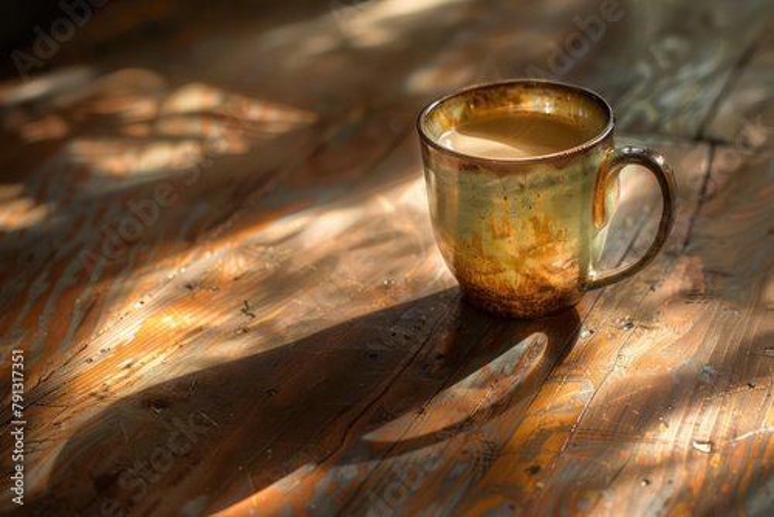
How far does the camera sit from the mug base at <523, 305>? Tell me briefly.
Around 65.9 cm.
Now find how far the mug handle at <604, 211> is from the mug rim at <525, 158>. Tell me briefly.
Just about 5.5 cm.
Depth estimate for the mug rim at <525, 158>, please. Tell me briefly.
It's about 61.6 cm away.
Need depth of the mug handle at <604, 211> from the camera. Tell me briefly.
The depth is 64.7 cm.
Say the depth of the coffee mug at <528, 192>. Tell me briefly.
62.5 cm from the camera.
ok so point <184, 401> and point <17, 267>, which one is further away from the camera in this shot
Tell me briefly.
That would be point <17, 267>.
